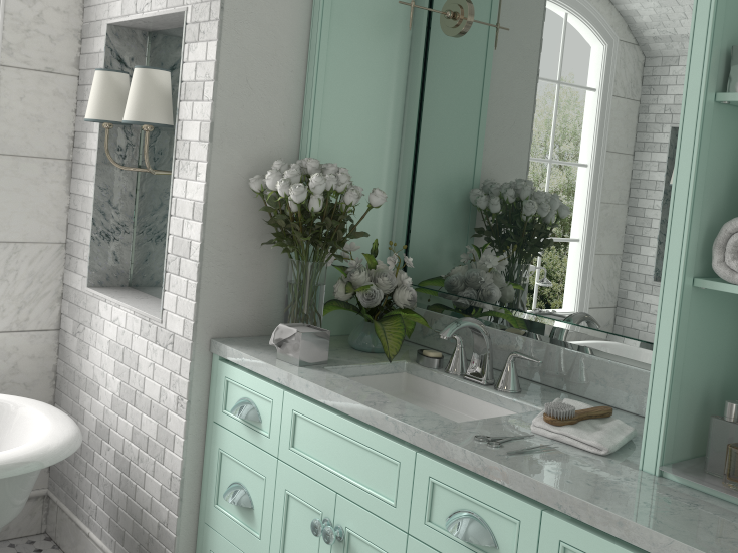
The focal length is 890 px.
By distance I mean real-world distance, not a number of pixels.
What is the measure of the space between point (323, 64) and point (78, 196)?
4.46ft

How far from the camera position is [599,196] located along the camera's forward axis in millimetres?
2668

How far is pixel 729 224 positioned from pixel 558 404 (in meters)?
0.66

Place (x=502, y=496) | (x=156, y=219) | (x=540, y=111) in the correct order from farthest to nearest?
(x=156, y=219) → (x=540, y=111) → (x=502, y=496)

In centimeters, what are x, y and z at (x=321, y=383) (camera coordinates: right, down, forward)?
(-14, 31, 257)

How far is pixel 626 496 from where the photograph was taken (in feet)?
6.18

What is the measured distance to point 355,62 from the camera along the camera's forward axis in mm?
3165

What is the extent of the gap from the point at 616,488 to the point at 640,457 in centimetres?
27

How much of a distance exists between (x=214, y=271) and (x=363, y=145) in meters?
0.73

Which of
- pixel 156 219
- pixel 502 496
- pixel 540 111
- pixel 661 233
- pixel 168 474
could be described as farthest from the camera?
pixel 156 219

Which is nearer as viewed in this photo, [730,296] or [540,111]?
[730,296]

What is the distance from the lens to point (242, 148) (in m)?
3.00

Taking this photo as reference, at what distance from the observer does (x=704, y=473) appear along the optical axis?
2.03 meters

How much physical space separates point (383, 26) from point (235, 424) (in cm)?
151

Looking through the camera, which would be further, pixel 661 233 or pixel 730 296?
pixel 661 233

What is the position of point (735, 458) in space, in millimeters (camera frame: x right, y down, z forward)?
(5865, 2899, 14447)

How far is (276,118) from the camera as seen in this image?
3064 millimetres

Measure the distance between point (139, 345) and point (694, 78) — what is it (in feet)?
7.21

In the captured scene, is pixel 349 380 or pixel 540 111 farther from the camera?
pixel 540 111

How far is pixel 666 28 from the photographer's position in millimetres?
2484

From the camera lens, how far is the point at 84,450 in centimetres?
371

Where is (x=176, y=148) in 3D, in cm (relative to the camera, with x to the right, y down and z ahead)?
(-68, -45, 309)

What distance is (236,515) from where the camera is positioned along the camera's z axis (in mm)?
2927
